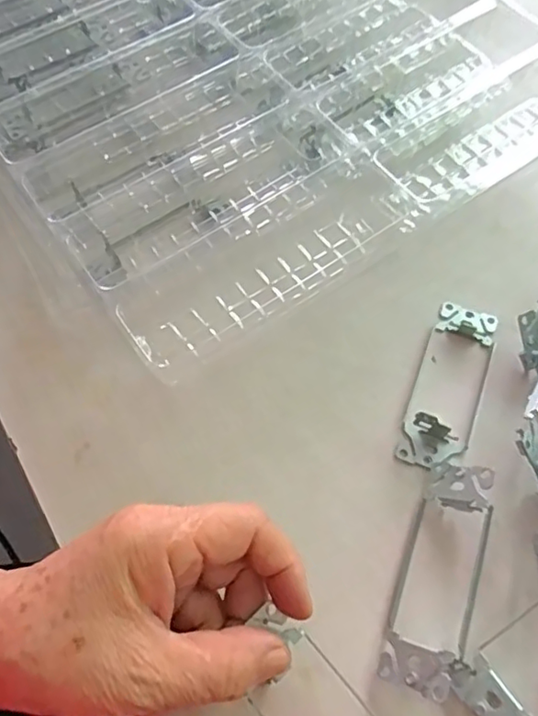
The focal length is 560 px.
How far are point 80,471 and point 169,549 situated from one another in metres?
0.104

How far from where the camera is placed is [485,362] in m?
0.338

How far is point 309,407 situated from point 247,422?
0.036 metres

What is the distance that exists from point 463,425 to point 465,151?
17.2cm

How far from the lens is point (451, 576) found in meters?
0.285

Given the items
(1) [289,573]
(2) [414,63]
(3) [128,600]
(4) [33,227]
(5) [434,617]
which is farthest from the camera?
(2) [414,63]

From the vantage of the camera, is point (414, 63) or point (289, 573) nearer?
point (289, 573)

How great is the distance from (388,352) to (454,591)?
0.424 feet

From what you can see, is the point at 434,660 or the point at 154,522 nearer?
the point at 154,522

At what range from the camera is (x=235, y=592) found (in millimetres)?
250

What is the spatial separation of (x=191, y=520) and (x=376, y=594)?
0.358 feet

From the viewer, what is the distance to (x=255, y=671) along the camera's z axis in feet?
0.744

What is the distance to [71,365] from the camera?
0.329 meters

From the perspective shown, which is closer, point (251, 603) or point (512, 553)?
point (251, 603)

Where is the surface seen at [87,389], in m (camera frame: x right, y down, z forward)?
(-0.105, 0.018, 0.321)

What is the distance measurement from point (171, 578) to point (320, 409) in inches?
5.11

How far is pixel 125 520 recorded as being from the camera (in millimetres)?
223

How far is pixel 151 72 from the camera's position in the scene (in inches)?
15.27

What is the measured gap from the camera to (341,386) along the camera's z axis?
322mm

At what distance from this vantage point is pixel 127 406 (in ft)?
1.033

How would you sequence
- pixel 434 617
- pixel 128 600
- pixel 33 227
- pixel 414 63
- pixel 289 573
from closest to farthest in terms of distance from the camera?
1. pixel 128 600
2. pixel 289 573
3. pixel 434 617
4. pixel 33 227
5. pixel 414 63

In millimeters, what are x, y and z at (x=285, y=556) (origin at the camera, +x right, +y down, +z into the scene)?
(7, 83, 239)

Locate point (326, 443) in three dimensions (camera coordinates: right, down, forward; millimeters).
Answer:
(31, 47, 310)
